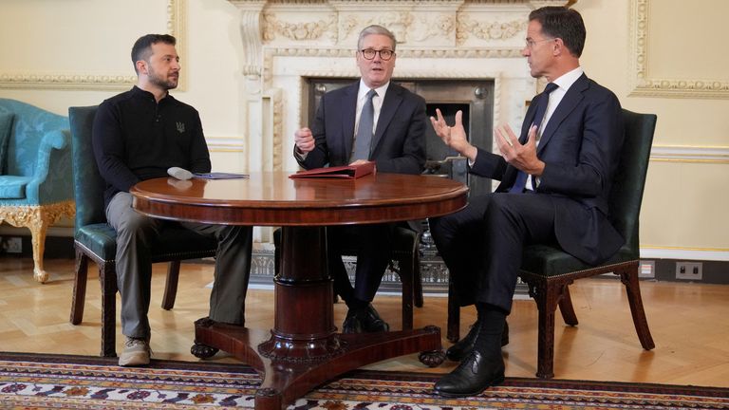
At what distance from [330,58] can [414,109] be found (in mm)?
1277

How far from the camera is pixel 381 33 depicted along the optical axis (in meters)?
2.88

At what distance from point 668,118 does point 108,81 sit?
10.7 feet

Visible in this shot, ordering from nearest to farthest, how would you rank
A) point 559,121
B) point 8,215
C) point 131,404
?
point 131,404, point 559,121, point 8,215

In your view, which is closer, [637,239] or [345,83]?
[637,239]

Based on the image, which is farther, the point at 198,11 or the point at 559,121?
the point at 198,11

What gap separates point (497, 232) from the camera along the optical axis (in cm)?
225

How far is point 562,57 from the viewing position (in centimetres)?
249

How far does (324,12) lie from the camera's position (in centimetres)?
411

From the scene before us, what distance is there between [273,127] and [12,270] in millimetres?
1683

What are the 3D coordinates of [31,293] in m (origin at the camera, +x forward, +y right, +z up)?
(3.52, -1.62, -0.43)

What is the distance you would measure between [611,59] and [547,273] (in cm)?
214

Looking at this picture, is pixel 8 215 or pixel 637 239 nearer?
pixel 637 239

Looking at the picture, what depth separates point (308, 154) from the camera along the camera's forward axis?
116 inches

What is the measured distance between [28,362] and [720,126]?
3592mm

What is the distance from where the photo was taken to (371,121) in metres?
2.98

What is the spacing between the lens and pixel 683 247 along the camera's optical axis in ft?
13.3

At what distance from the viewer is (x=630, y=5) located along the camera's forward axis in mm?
3979

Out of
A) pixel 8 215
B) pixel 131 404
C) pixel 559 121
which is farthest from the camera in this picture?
pixel 8 215

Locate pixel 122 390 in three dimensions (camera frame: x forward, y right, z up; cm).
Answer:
(216, -72, -55)

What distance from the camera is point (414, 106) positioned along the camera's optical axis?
2992mm

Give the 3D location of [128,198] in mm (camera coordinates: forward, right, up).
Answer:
(2604, -848, 22)

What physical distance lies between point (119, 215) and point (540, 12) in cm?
162
